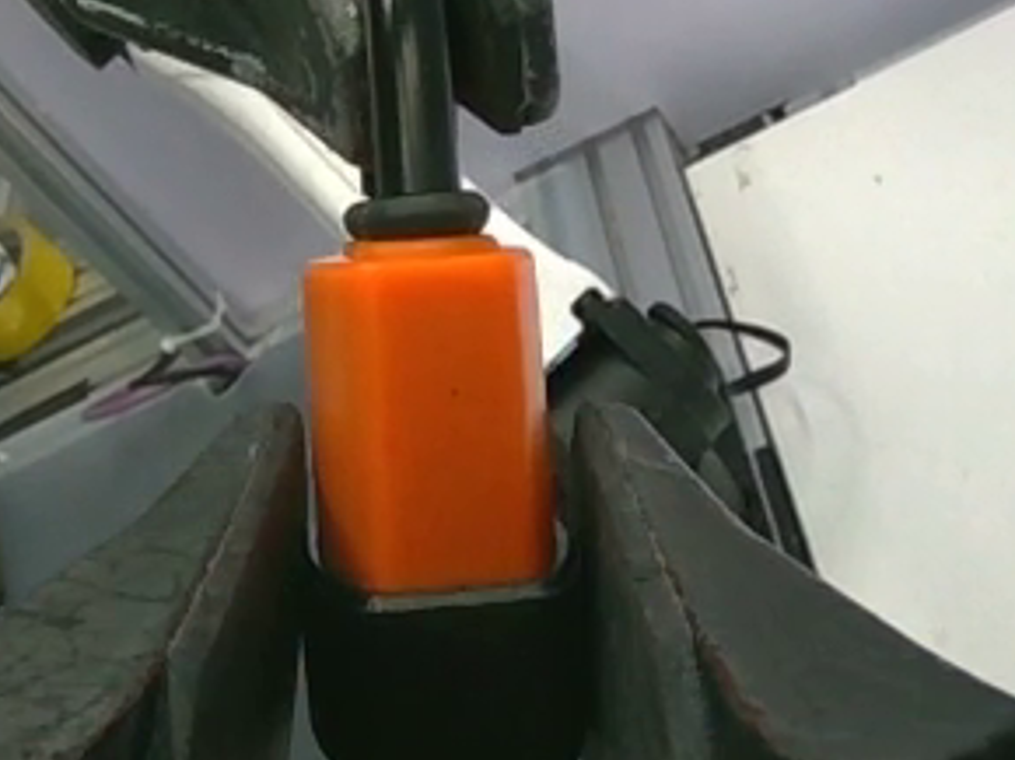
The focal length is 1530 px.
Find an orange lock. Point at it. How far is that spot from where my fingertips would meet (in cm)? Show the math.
Where the fingertips would meet: pixel (437, 426), depth ≈ 14.9 cm
Orange lock: pixel (421, 330), depth ≈ 12.0 cm
Ahead = object depth − fingertip depth = 12.0 − 14.9 = -2.9 cm
Right of the fingertips ≈ -0.1 cm
Down from the fingertips ≈ -1.1 cm
Total distance = √(ahead² + right² + down²) = √((-2.9)² + (-0.1)² + (-1.1)²) = 3.1 cm
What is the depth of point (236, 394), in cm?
89.3
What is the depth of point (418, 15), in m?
0.125
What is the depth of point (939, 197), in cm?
72.5
